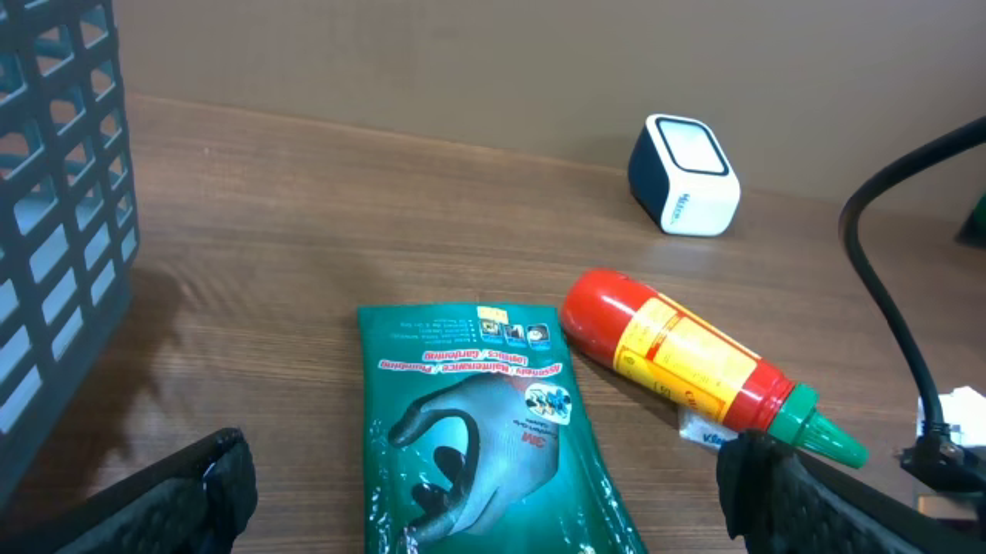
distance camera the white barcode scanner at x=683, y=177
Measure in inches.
About 19.9 in.

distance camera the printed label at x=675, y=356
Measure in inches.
About 11.7 in.

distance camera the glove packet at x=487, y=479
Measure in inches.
About 9.7 in.

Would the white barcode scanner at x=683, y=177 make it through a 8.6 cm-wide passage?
no

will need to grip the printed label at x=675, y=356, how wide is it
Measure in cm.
I'd say 5.0 cm.

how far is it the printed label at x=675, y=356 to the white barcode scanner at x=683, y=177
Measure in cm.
Roughly 27.0 cm.

